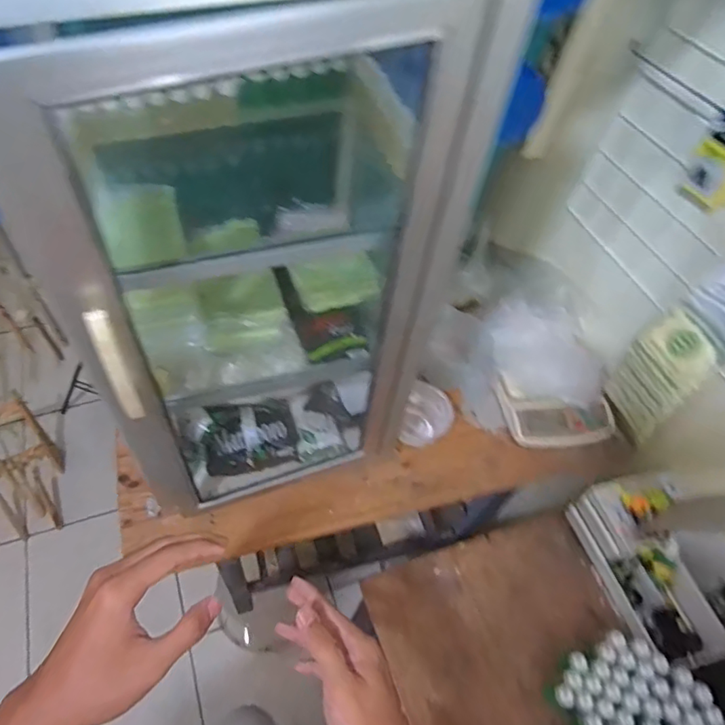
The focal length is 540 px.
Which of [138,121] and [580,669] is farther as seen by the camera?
[580,669]

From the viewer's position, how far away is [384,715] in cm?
45.1

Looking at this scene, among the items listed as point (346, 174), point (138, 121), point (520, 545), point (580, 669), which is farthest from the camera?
point (520, 545)

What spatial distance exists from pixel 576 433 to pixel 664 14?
57.1 centimetres

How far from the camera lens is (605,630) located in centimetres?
83.0

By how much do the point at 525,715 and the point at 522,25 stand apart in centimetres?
81.1

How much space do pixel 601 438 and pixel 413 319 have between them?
481 mm

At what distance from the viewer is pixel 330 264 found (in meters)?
0.668

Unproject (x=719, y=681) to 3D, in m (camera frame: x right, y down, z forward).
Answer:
(0.431, 0.389, 0.770)

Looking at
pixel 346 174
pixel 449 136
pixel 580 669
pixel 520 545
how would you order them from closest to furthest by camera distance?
pixel 449 136 < pixel 346 174 < pixel 580 669 < pixel 520 545

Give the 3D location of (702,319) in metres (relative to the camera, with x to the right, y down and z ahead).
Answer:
(0.426, -0.060, 0.754)

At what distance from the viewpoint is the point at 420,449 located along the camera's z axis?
2.893 ft

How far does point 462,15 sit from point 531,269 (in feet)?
2.270

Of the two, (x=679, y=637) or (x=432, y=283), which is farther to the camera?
(x=679, y=637)

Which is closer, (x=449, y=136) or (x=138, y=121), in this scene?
(x=449, y=136)

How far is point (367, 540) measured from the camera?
1.223 meters

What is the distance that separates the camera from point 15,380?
1640 millimetres

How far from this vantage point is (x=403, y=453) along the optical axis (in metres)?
0.884

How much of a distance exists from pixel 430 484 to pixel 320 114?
22.13 inches

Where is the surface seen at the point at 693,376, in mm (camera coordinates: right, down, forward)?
(413, 12, 759)

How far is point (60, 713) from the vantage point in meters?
0.351

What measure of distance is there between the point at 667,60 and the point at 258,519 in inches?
30.99

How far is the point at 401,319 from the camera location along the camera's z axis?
564 mm
